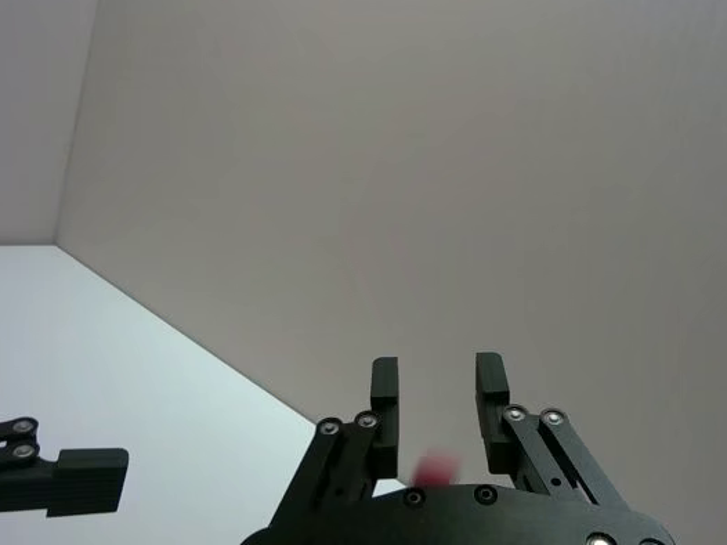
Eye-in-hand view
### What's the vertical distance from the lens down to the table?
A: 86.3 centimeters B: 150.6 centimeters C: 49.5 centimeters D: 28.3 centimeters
D: 28.3 centimeters

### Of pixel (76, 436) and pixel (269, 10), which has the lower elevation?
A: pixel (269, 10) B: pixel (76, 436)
B: pixel (76, 436)

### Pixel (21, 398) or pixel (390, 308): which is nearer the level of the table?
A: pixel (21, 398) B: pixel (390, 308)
A: pixel (21, 398)

